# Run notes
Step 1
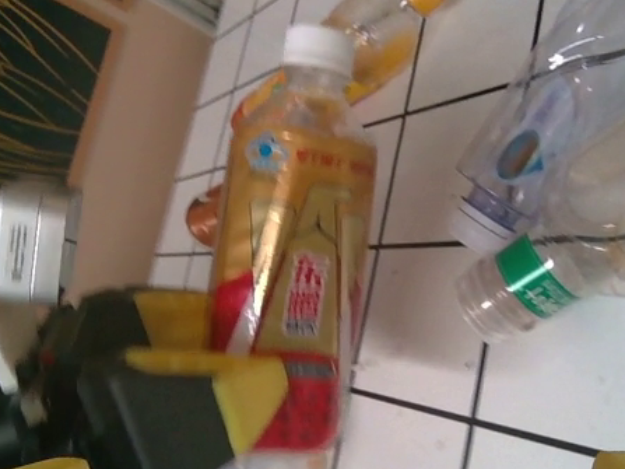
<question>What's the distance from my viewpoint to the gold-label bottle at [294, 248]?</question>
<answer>22 centimeters</answer>
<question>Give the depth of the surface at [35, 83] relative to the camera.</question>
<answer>72 centimeters</answer>
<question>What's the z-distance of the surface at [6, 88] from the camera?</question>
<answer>70 centimeters</answer>
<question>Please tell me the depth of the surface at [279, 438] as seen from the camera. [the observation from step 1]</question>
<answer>23 centimeters</answer>
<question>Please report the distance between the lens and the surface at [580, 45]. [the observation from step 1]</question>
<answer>27 centimeters</answer>
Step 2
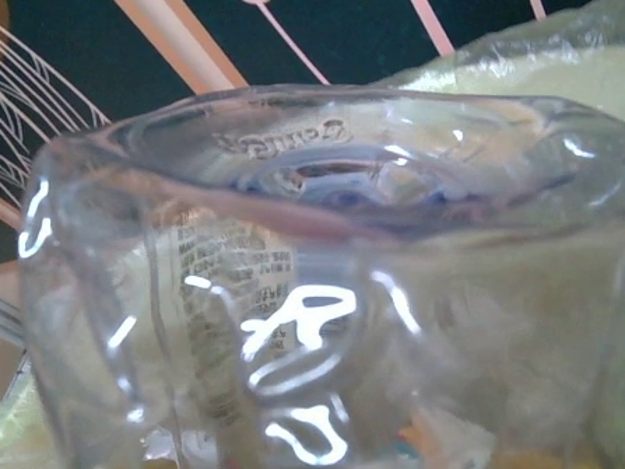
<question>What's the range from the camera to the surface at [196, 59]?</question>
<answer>39 centimeters</answer>
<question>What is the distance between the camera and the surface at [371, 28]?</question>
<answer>34 centimeters</answer>
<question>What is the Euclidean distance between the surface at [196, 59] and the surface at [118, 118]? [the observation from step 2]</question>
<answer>10 centimeters</answer>
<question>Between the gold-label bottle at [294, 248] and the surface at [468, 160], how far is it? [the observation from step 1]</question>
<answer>16 centimeters</answer>
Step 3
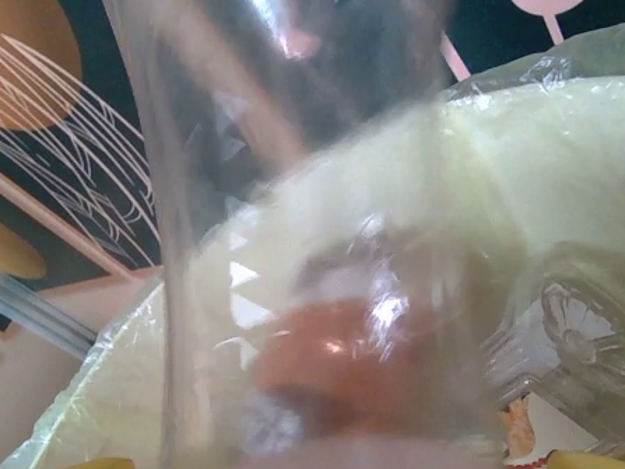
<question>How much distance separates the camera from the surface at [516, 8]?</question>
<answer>30 centimeters</answer>
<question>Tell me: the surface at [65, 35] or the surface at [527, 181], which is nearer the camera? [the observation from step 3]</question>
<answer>the surface at [527, 181]</answer>
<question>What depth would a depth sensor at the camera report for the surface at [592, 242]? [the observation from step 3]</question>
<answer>16 centimeters</answer>
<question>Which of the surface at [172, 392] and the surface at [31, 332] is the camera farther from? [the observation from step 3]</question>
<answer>the surface at [31, 332]</answer>
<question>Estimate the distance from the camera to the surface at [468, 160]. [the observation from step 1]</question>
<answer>33 centimeters</answer>
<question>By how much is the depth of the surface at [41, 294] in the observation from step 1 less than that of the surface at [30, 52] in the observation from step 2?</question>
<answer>22 centimeters</answer>
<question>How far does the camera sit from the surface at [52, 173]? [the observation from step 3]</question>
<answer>56 centimeters</answer>
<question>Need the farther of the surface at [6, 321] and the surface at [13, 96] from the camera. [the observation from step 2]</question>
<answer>the surface at [6, 321]</answer>
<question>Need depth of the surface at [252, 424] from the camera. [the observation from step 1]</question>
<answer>21 centimeters</answer>
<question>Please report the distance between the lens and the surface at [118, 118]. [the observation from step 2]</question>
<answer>45 centimeters</answer>
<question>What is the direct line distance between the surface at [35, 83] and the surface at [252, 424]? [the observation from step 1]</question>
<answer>66 centimeters</answer>
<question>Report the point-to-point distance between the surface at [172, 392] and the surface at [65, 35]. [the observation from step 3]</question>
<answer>32 centimeters</answer>
